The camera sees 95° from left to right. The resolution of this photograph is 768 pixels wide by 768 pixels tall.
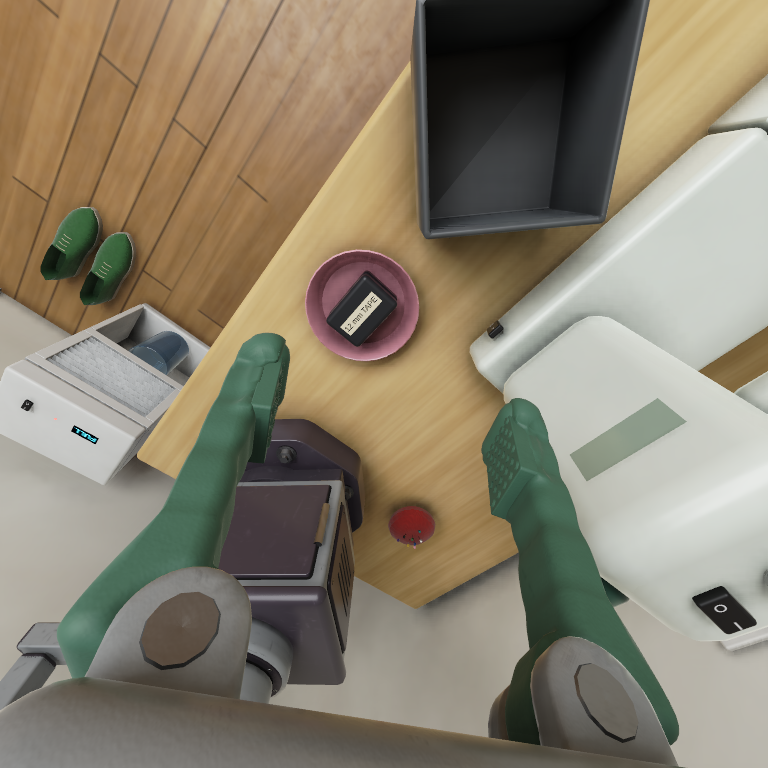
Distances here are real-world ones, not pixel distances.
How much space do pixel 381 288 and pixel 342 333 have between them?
0.062 m

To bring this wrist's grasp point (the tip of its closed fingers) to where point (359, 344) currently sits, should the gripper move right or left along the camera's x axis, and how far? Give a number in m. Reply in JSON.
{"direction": "left", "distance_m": 0.029}

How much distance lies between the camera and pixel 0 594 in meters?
0.755

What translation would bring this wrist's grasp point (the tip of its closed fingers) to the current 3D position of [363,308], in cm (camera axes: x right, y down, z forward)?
(-2.4, -8.2, 21.5)

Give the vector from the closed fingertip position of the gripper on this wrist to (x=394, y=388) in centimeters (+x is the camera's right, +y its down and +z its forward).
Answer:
(1.0, -0.1, 30.2)

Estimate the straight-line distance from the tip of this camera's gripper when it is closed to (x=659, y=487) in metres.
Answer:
0.150

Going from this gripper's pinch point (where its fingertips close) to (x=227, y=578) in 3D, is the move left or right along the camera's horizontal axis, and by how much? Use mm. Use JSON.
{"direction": "left", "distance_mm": 28}

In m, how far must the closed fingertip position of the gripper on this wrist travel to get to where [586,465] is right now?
0.152

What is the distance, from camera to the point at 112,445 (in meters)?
0.869

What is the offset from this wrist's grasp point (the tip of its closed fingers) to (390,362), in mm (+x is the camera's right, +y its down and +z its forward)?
(5, -32, 284)

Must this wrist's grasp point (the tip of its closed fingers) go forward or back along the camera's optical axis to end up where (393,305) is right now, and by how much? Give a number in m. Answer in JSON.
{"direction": "forward", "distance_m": 0.213}

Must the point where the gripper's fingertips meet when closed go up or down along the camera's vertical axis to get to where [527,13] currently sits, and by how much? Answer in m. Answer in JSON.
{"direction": "up", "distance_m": 0.244}

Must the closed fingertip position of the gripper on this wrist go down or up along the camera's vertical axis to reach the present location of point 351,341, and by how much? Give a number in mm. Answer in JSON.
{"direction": "up", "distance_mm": 51}

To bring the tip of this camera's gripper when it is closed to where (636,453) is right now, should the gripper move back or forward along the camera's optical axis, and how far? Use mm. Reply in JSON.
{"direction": "forward", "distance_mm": 61}

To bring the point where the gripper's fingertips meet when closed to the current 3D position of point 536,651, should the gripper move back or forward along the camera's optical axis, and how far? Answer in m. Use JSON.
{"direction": "back", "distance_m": 0.071}

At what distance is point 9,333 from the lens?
112.6cm

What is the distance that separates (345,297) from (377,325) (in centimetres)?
4.3

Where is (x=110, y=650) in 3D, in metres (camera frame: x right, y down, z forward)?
(-0.034, 0.033, 0.043)

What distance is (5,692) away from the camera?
0.325 metres
